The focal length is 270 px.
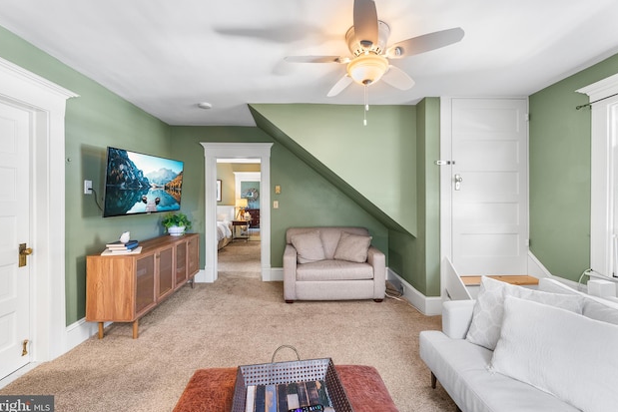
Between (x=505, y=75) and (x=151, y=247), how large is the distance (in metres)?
3.75

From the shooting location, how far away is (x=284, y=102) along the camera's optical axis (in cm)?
305

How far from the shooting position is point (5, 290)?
187cm

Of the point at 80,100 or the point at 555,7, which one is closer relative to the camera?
the point at 555,7

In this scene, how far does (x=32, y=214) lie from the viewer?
202 cm

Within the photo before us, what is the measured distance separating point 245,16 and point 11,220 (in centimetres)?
220

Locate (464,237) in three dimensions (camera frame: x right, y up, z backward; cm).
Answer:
(173, -35, -301)

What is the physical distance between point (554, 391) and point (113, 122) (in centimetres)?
388

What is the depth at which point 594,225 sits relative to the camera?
7.46 ft

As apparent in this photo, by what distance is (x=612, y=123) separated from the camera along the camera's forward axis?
2.15 metres

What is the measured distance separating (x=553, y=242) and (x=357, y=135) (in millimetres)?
2235

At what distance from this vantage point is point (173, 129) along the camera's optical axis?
4.05 m

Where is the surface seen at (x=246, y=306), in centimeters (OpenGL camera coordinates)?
(-74, -119, -316)

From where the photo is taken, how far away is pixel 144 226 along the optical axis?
3342 mm

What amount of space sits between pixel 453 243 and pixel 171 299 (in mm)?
3422

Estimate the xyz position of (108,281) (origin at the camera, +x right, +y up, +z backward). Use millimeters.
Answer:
(-1729, -653, -2281)

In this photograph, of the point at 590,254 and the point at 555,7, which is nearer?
the point at 555,7

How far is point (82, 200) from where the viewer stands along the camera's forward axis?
7.79 feet

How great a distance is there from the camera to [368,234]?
4.00 m

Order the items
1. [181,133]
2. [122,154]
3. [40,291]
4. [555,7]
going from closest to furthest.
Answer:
1. [555,7]
2. [40,291]
3. [122,154]
4. [181,133]

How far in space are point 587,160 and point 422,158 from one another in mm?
1309

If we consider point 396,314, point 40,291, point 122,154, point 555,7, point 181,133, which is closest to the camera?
point 555,7
